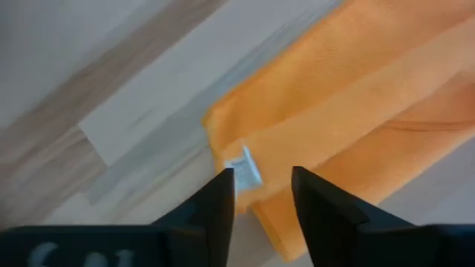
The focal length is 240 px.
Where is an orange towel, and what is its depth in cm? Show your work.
Pixel: (353, 110)
Edge pixels: (306, 33), (409, 179)
Apparent span = √((409 - 306)² + (179 - 33)²) = 179 px
Actual span ≈ 12.9 cm
Distance = focal length × actual span / apparent span = 240 × 12.9 / 179 = 17.3 cm
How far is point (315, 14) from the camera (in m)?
0.19
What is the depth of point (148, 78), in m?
0.19
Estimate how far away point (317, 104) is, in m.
0.17
